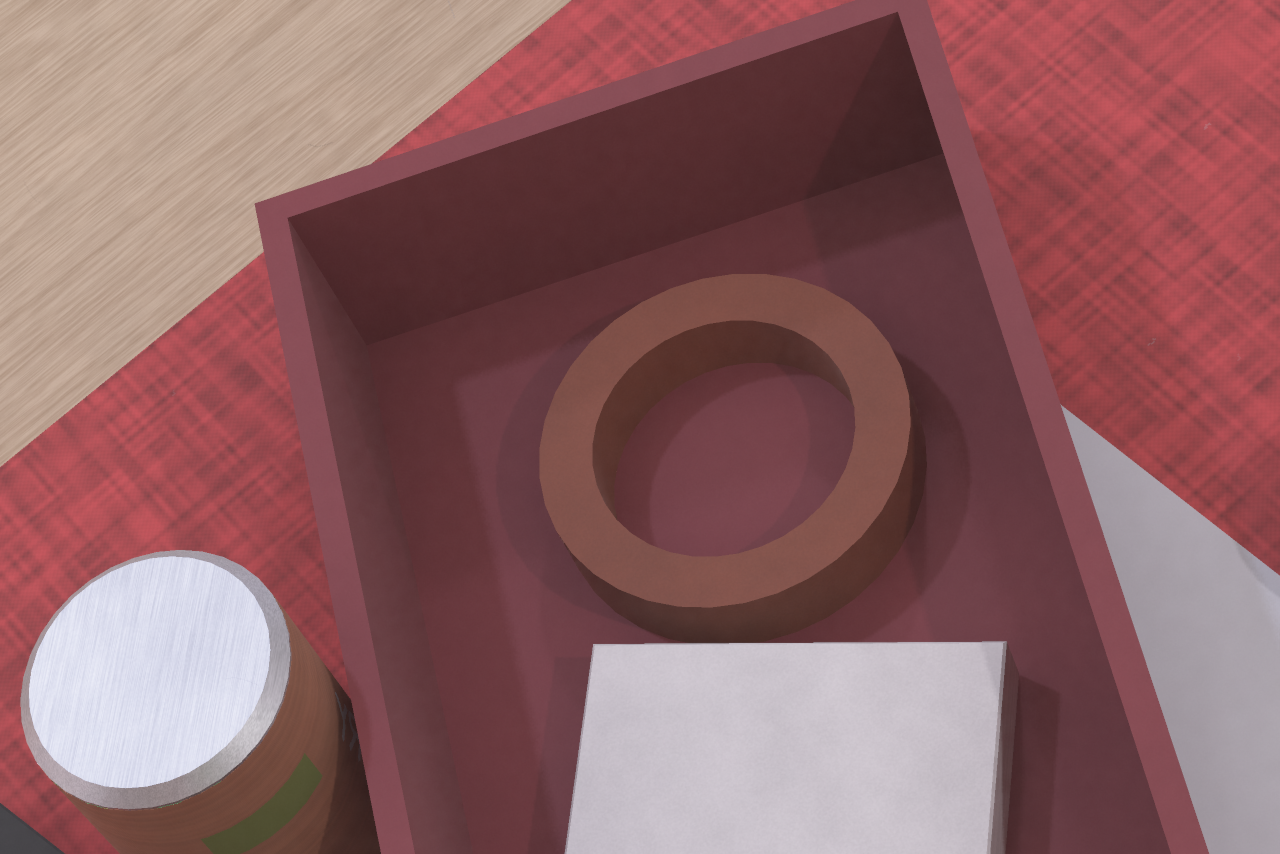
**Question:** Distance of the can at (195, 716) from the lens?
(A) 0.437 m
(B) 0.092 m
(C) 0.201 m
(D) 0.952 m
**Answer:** D

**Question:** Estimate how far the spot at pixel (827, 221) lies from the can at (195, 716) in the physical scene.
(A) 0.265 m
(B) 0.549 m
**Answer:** A

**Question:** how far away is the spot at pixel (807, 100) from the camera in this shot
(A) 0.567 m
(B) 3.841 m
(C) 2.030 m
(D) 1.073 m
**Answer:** D

